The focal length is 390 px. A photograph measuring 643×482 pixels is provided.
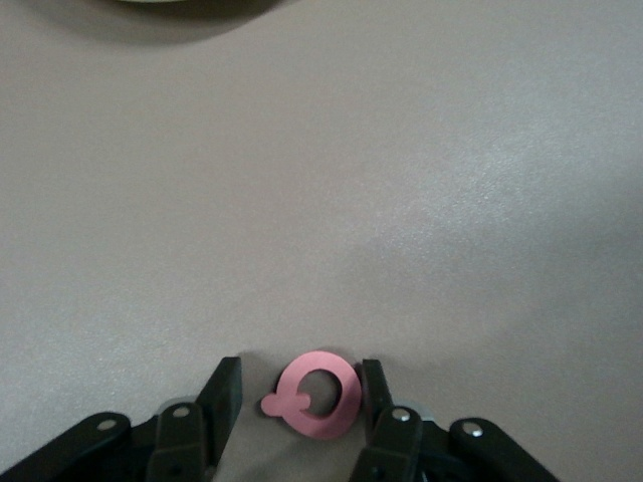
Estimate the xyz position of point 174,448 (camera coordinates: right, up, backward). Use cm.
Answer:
(-3.6, -4.9, -9.2)

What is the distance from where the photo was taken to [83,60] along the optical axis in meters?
0.18

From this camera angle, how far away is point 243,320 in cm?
16.1

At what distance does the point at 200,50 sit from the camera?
18.4 centimetres

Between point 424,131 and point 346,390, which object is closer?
point 346,390

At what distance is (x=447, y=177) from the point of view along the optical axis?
170 mm

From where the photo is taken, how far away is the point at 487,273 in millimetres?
162

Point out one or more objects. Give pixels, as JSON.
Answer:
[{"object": "small pink ring-shaped letter", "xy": [319, 394]}]

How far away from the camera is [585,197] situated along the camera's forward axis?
0.549ft

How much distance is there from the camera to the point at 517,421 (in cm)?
15.2

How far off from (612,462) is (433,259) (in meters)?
0.10

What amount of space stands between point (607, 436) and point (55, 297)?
23.1 centimetres

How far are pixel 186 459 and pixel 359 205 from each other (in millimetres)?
114

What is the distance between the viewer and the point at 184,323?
161 millimetres

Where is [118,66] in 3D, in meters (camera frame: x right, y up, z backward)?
(-0.098, 0.085, -0.183)

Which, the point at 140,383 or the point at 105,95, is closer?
the point at 140,383

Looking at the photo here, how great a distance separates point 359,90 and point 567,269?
0.12m
